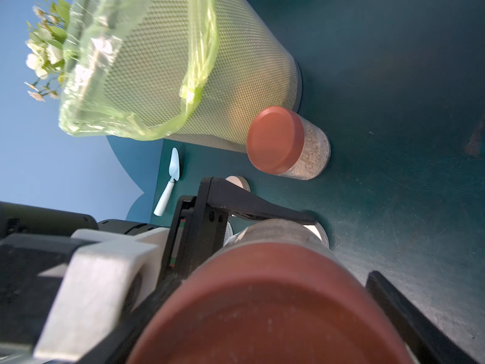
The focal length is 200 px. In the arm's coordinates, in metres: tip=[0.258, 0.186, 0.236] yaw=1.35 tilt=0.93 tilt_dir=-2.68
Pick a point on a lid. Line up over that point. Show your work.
Lid: pixel (276, 129)
Going straight down, the gripper lands at: (380, 243)
Offset right in the picture ~ -0.080 m
Offset up in the picture ~ 0.130 m
Picture right, in the arm's axes = (cos(yaw), sin(yaw)) = (cos(1.35), sin(1.35)) = (0.219, 0.976)
Picture up, in the arm's axes = (-sin(yaw), cos(yaw)) = (-0.976, 0.219)
Move = offset right * picture right + offset up * picture up = -0.080 * (0.219, 0.976) + 0.130 * (-0.976, 0.219) = (-0.144, -0.050) m
New position = tip + move = (0.258, 0.186) + (-0.144, -0.050) = (0.114, 0.136) m
Length of the move = sqrt((-0.144)**2 + (-0.050)**2) = 0.152 m
Lined up already (within 0.02 m)? 0.152 >= 0.02, so no
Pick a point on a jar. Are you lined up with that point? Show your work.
Jar: pixel (288, 144)
Going straight down, the gripper lands at: (380, 243)
Offset right in the picture ~ -0.064 m
Offset up in the picture ~ 0.108 m
Picture right, in the arm's axes = (cos(yaw), sin(yaw)) = (cos(1.35), sin(1.35)) = (0.219, 0.976)
Picture up, in the arm's axes = (-sin(yaw), cos(yaw)) = (-0.976, 0.219)
Move = offset right * picture right + offset up * picture up = -0.064 * (0.219, 0.976) + 0.108 * (-0.976, 0.219) = (-0.119, -0.039) m
New position = tip + move = (0.258, 0.186) + (-0.119, -0.039) = (0.139, 0.147) m
Length of the move = sqrt((-0.119)**2 + (-0.039)**2) = 0.125 m
Lined up (within 0.02 m)? 0.125 >= 0.02, so no
